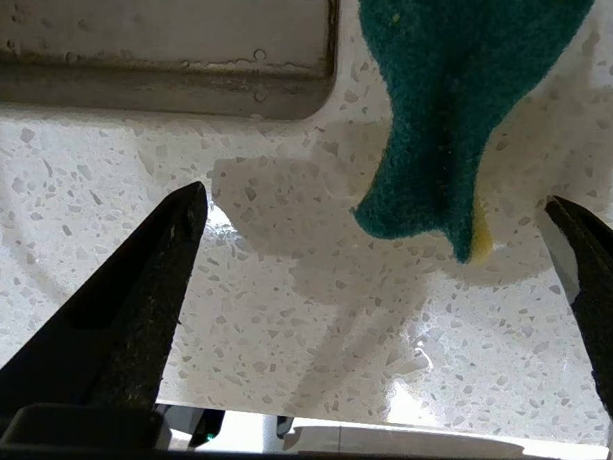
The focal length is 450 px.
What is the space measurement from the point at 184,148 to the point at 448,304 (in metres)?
0.097

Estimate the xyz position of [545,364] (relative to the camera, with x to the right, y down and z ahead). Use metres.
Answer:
(0.081, 0.046, 0.147)

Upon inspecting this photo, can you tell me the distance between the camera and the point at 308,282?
14.7 centimetres

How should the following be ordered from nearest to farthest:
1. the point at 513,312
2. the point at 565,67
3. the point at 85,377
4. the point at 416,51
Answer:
the point at 85,377 < the point at 416,51 < the point at 565,67 < the point at 513,312

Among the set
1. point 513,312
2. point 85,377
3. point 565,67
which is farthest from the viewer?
point 513,312

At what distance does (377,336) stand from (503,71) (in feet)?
0.299

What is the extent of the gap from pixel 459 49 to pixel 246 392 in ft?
0.425

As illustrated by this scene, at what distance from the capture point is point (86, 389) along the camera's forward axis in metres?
0.068

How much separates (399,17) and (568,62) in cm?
5.8

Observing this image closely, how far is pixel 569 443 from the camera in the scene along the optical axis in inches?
6.07

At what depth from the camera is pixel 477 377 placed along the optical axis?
151mm

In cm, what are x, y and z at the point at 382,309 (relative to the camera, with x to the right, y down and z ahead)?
(2.5, 2.6, 14.8)

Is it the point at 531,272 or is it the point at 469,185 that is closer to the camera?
the point at 469,185

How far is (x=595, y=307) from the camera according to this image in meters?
0.091

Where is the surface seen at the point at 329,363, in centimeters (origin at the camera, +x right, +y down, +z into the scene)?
(0.8, 4.6, 15.6)

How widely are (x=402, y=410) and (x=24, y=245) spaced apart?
0.459ft

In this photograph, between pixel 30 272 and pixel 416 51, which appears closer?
pixel 416 51

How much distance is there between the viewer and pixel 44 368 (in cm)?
7.1

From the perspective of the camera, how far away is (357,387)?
157 mm

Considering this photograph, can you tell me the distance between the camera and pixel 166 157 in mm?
139

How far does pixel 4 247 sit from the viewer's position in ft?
0.507

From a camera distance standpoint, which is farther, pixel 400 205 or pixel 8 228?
pixel 8 228

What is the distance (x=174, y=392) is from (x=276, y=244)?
6.9 centimetres
